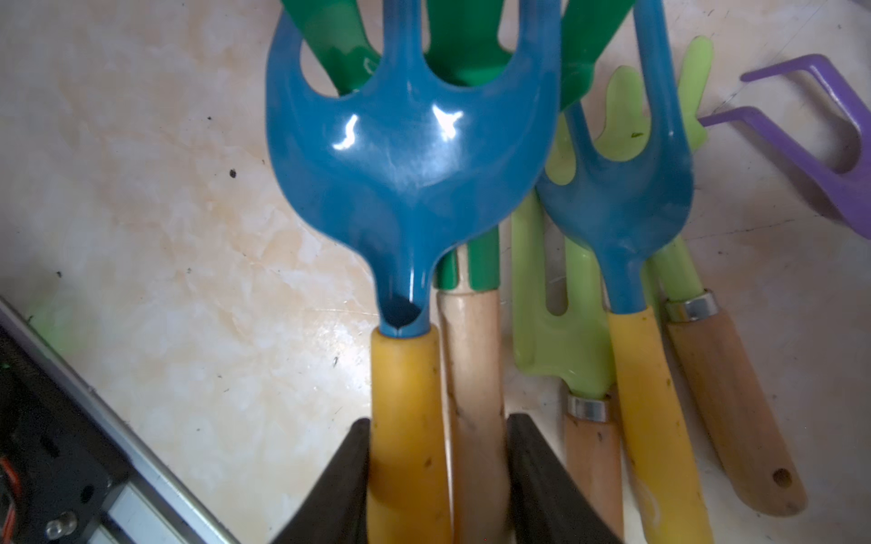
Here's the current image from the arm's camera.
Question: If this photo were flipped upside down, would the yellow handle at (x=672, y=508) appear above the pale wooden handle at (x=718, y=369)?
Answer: Yes

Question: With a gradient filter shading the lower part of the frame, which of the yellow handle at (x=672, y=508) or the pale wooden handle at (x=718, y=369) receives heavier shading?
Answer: The yellow handle

